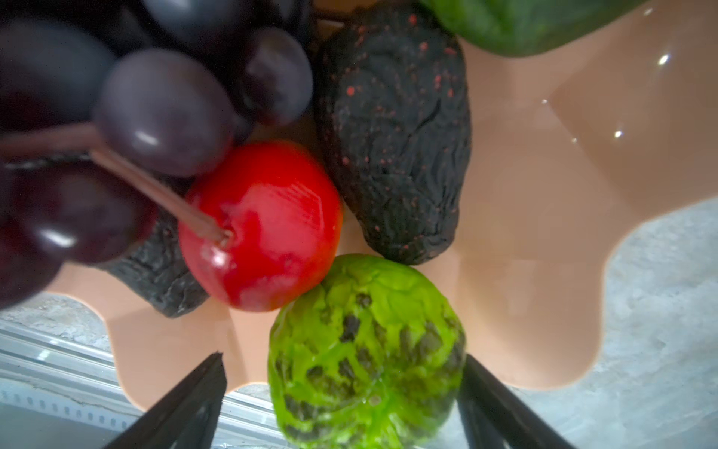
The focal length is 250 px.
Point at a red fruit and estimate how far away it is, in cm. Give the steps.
Pixel: (260, 226)
Endpoints: (198, 281), (326, 175)
Size in the image = sqrt((326 - 198)^2 + (281 - 175)^2) = 166 px
Actual size: about 4.4 cm
Distance = focal length * actual size / size in the image = 250 * 4.4 / 166 = 6.6 cm
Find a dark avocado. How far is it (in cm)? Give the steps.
Pixel: (392, 147)
Endpoints: (319, 141), (471, 126)
Size in the image = sqrt((471 - 319)^2 + (141 - 126)^2) = 153 px
Actual size: about 4.8 cm
Distance = focal length * actual size / size in the image = 250 * 4.8 / 153 = 7.8 cm
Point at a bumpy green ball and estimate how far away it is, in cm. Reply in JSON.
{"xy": [367, 350], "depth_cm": 7.1}
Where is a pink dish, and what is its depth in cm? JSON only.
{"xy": [543, 186], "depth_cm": 10.2}
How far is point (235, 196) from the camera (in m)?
0.060
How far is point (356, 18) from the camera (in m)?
0.069
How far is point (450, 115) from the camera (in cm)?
7.3
